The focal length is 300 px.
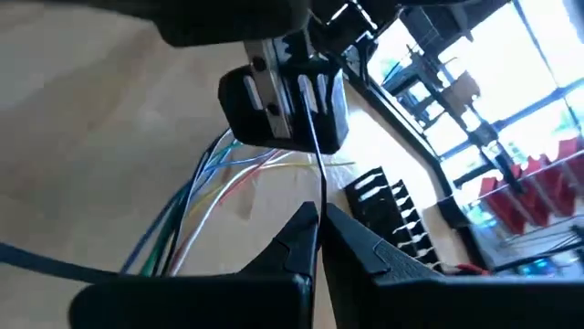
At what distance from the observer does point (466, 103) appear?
2.167 meters

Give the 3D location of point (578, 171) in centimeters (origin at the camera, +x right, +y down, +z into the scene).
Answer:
(290.5, 7.0, 296.6)

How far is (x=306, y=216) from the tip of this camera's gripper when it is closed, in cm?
2.1

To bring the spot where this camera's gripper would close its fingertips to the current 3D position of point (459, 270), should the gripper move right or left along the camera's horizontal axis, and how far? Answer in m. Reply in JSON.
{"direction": "right", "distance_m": 0.200}

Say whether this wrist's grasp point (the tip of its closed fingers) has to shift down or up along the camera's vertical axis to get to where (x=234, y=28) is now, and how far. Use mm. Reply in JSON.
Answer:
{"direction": "up", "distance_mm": 59}

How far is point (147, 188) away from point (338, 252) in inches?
4.72

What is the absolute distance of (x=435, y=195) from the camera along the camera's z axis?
0.567 m

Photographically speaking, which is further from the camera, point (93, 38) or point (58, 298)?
point (93, 38)

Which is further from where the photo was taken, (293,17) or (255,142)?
(255,142)

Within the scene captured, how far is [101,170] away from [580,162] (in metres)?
4.089

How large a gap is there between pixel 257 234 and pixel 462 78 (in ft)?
7.793

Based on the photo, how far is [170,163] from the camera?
17.6 cm

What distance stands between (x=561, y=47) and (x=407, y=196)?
355.6cm

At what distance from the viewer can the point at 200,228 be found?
0.166 metres

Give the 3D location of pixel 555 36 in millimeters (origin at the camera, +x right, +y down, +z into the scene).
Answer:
(2406, -1171, 2680)

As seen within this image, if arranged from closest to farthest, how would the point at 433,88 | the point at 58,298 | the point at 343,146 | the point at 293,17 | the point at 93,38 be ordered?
the point at 293,17, the point at 58,298, the point at 93,38, the point at 343,146, the point at 433,88

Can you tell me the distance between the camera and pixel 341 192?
1.005 feet

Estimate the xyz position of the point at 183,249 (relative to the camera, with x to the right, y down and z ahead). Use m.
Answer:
(-0.056, 0.044, 0.153)

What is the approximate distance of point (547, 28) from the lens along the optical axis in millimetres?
2664

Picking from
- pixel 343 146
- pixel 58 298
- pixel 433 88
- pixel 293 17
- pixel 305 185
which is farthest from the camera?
pixel 433 88

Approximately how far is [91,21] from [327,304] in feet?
0.805

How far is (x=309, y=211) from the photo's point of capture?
0.093 metres

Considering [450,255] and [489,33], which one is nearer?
[450,255]

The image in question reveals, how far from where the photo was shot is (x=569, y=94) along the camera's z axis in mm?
2868

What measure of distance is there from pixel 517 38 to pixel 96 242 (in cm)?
358.2

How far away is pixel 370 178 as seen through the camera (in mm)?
301

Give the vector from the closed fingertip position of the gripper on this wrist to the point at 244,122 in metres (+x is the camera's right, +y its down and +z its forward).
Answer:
(-0.033, -0.038, 0.029)
